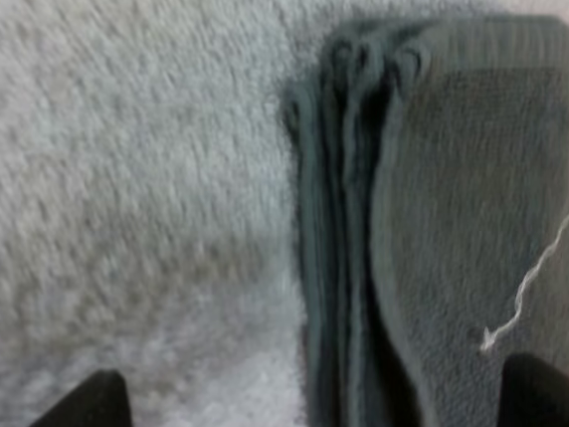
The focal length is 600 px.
**Question:** Say the depth of the spot at (332, 417).
**Answer:** Its depth is about 18.8 centimetres.

**Question:** the camera and the spot at (69, 337) less than 19 centimetres apart? Answer yes or no.
**Answer:** Yes

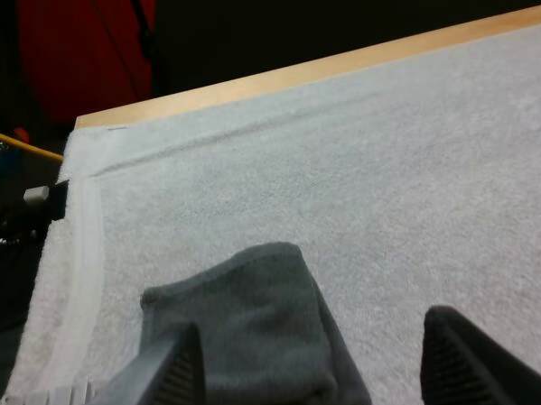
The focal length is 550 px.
**Question:** Say the depth of the spot at (493, 87).
**Answer:** Its depth is about 61.5 centimetres.

**Question:** the camera and the spot at (299, 234) less than 25 centimetres apart? Answer yes or no.
**Answer:** No

